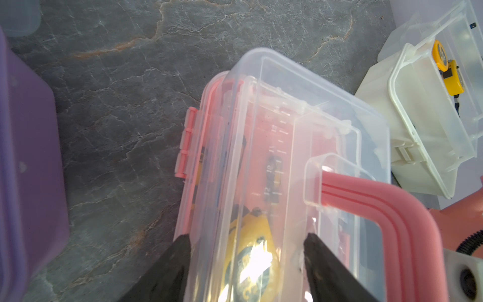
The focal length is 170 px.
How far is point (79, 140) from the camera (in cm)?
15.1
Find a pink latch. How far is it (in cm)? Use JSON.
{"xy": [180, 173], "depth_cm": 16.9}
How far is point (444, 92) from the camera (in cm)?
30.3
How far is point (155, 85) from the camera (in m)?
0.183
